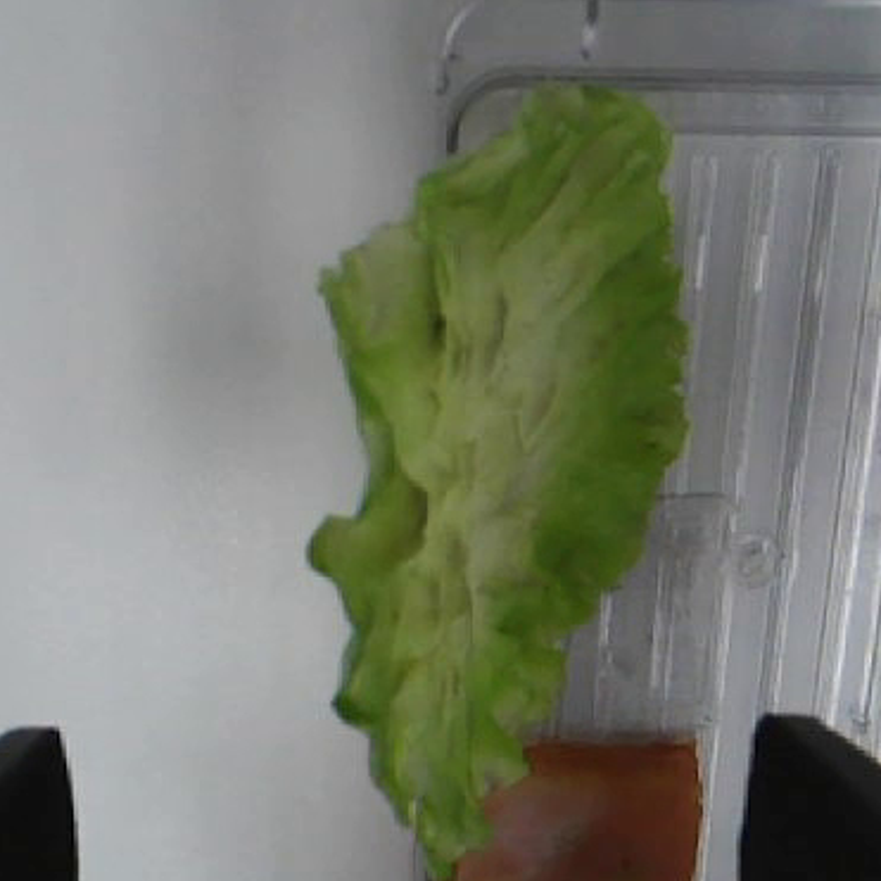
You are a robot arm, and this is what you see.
Query: Give the vertical distance between the gripper's pointing direction and the lettuce leaf in the hand-mounted camera view. (Unit: cm) Tell me briefly.
Result: It's 3.2 centimeters up.
Query: Give the vertical distance between the gripper's pointing direction and the pink-brown bacon slice in the hand-mounted camera view. (Unit: cm) Tell me briefly.
Result: It's 7.8 centimeters down.
Query: how far ahead along the gripper direction is the lettuce leaf
(Unit: cm) Tell me briefly.
Result: Still 7.5 centimeters.
Query: Say the depth of the pink-brown bacon slice. (Unit: cm) Tell me briefly.
Result: Looks like 23.5 centimeters.
Query: How much left-right adjustment before the fingers are lined up with the lettuce leaf (cm)? Tell me briefly.
Result: I'd say 1.8 centimeters right.
